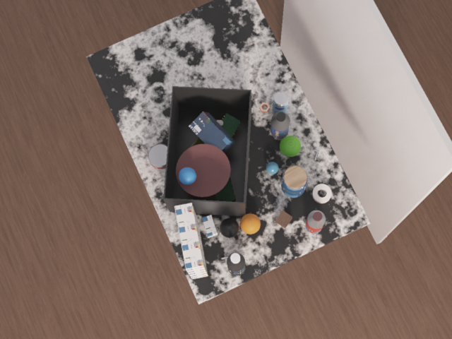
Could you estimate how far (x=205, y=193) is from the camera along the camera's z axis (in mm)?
2715

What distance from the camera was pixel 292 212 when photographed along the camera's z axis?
9.362 feet

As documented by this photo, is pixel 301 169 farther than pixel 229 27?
No

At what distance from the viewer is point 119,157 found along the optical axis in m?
3.86

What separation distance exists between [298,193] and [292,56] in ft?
3.48

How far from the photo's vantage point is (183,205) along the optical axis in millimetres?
2587

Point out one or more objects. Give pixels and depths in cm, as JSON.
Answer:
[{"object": "block", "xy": [283, 219], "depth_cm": 280.8}, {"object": "can", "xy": [158, 156], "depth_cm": 287.8}]

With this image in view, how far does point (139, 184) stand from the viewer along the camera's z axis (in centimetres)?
382.8

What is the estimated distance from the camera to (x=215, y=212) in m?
2.81

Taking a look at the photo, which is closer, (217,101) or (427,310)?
(217,101)

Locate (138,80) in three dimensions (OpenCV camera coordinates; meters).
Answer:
(-0.311, -0.316, 2.983)

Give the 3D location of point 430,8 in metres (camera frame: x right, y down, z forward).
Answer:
(0.977, -0.771, 3.990)

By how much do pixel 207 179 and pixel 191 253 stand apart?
298 mm

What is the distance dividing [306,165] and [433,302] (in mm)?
1161

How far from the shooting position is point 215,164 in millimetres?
2749

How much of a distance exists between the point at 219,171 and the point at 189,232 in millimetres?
271

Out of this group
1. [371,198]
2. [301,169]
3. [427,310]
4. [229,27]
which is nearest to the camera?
[301,169]

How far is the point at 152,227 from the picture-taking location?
12.399ft
